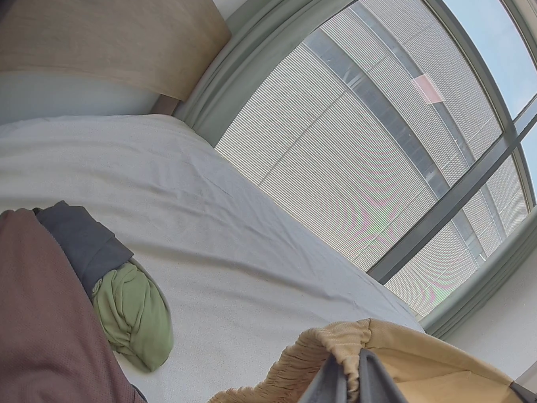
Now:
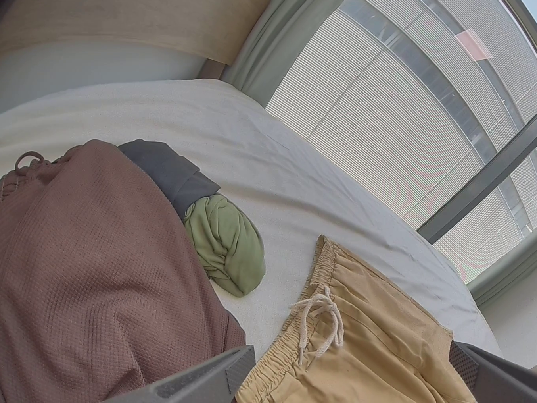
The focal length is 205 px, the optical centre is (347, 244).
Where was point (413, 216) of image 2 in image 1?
[364, 258]
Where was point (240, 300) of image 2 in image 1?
[149, 376]
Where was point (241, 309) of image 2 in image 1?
[149, 384]
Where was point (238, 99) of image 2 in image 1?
[186, 138]
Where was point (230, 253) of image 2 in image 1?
[134, 331]
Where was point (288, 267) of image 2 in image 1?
[203, 337]
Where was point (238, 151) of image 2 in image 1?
[168, 203]
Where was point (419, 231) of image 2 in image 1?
[370, 271]
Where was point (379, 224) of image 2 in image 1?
[321, 273]
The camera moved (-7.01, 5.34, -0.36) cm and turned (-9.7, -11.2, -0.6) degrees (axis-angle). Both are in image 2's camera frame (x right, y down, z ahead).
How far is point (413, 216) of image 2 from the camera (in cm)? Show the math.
Same point in image 1: (364, 258)
Lens distortion: small
Corrected for the turn = (364, 258) rotated by (9.7, 11.2, 0.6) degrees = (406, 223)
Disparity in x = 406 - 413 = -7 px, too small to triangulate
Depth ~ 147.3 cm
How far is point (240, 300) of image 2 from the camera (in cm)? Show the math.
Same point in image 1: (149, 376)
Lens distortion: too large to triangulate
Depth ~ 21.9 cm
